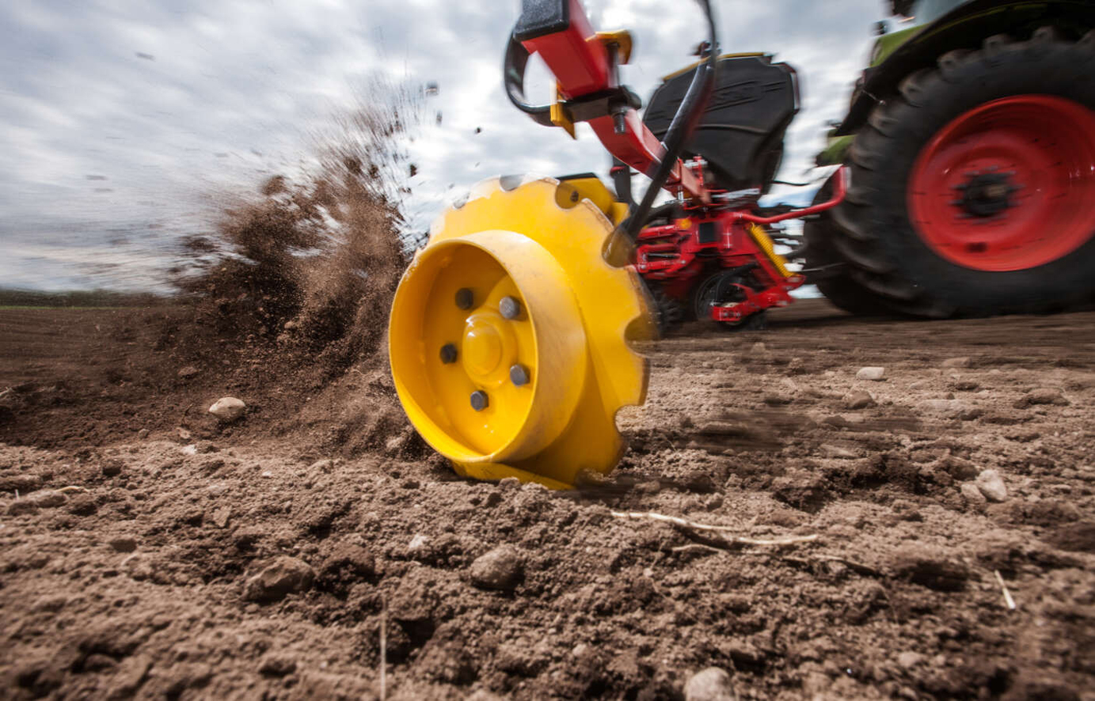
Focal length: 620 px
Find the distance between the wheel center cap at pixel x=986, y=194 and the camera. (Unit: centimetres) 282 cm
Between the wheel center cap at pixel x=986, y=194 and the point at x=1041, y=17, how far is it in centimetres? 76 cm
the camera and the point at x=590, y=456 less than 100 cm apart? nope
